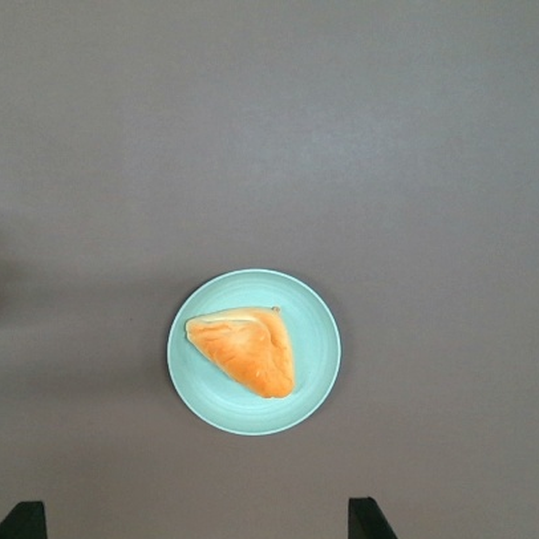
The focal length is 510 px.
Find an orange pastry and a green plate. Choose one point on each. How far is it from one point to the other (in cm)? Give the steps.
Orange pastry: pixel (244, 341), depth ≈ 56.8 cm
Green plate: pixel (221, 401), depth ≈ 61.6 cm
Difference across the image ≈ 7.9 cm
Depth difference = 61.6 − 56.8 = 4.8 cm
Distance = √(difference across the image² + depth difference²) = √(7.9² + 4.8²) = 9.2 cm
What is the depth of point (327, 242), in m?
0.588
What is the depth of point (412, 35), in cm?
54.2
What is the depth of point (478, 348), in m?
0.616
